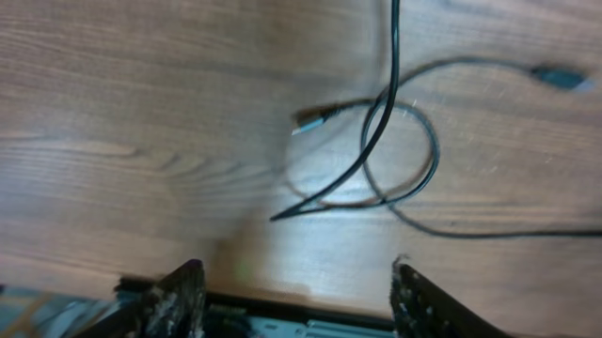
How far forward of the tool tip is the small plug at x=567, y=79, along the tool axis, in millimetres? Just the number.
159
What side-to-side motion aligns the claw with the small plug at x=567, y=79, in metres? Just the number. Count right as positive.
+0.196
